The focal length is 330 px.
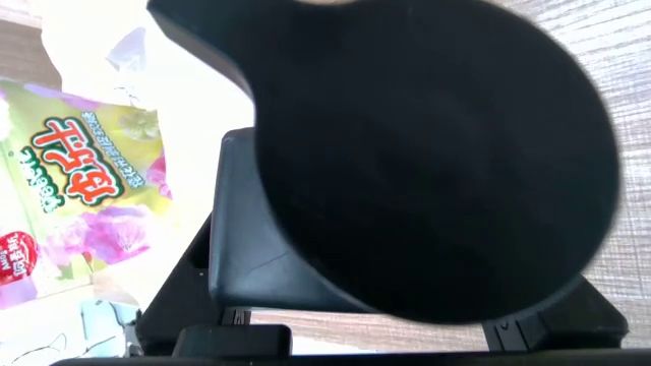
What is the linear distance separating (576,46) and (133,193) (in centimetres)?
29.9

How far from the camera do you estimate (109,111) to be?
0.949 feet

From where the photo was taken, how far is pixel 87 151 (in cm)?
25.5

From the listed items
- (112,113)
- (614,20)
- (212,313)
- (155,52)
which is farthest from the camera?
(112,113)

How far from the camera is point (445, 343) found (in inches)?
8.50

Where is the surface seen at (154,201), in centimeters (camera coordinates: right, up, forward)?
(-13.2, -1.5, 26.1)

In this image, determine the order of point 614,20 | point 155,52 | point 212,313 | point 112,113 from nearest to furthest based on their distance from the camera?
point 212,313
point 614,20
point 155,52
point 112,113

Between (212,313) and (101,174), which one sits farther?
(101,174)

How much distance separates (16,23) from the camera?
0.466 meters

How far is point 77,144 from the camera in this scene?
253 millimetres

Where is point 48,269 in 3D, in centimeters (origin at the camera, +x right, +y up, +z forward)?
(-18.9, -6.0, 22.8)

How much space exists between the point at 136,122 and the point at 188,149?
0.104 meters

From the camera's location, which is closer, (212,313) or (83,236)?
(212,313)

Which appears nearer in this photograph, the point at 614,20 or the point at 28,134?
the point at 614,20

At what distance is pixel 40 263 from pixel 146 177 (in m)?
0.089

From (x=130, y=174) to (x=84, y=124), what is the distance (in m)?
0.055

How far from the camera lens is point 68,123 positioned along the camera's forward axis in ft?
0.844

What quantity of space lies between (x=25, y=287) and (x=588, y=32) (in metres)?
0.366

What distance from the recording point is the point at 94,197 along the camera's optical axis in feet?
0.797

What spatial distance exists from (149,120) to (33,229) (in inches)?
4.80

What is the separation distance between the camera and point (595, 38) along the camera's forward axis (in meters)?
0.163

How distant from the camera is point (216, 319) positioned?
0.242ft

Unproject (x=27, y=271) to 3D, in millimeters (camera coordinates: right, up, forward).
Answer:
(-200, -61, 226)
